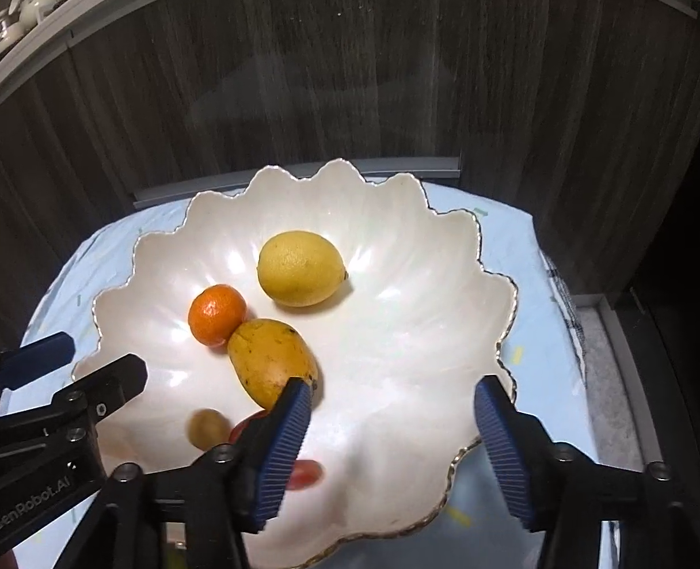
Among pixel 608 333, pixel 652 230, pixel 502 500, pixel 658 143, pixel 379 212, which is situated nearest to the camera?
pixel 502 500

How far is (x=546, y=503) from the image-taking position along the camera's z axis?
2.26 inches

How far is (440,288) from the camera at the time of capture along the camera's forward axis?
0.766 ft

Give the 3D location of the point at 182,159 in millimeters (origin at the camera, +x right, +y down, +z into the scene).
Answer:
(-281, -204, 515)

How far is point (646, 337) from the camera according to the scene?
1.720 ft

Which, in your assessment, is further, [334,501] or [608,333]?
[608,333]

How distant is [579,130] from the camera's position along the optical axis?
413 millimetres

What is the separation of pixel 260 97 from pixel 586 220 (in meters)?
0.587

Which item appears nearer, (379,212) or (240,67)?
(379,212)

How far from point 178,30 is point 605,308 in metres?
1.005

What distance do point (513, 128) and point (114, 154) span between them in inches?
25.88

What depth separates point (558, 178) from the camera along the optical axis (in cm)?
48.6

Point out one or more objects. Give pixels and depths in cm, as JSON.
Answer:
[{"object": "red fruit", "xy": [307, 474], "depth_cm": 18.4}]

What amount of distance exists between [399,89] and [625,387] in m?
0.773

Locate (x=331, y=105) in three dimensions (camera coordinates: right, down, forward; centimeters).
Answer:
(-3.1, -24.4, 44.4)

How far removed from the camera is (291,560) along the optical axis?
11.1cm

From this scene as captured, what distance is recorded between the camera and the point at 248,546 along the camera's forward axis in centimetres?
12.8

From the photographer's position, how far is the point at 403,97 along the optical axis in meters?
0.426
